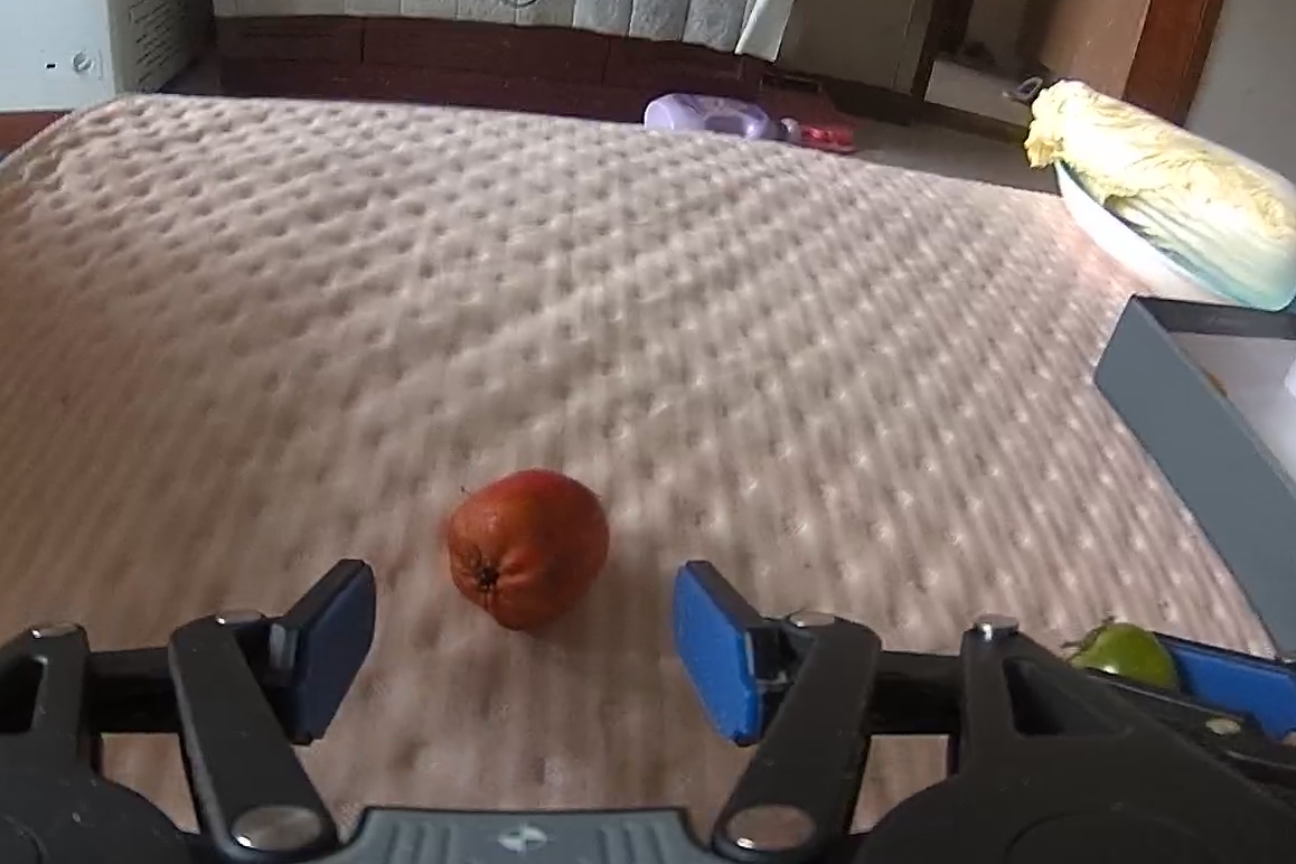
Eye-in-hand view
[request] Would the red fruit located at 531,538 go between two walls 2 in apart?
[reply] yes
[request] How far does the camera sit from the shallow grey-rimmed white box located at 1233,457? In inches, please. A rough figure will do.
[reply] roughly 8 in
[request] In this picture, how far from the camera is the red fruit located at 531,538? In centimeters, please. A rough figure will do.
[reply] roughly 17 cm
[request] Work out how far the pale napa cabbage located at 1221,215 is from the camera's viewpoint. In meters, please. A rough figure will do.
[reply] roughly 0.33 m
